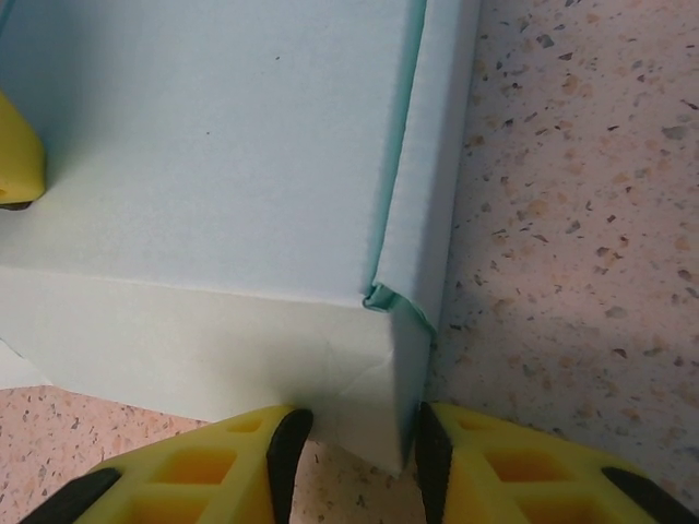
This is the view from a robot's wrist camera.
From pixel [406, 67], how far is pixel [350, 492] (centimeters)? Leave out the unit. 9.1
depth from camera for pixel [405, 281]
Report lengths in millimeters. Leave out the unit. 68
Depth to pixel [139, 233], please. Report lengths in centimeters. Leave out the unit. 8.7
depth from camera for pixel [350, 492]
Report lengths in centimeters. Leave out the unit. 9.7
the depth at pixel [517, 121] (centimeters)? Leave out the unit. 10.8
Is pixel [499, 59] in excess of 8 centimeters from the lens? Yes.
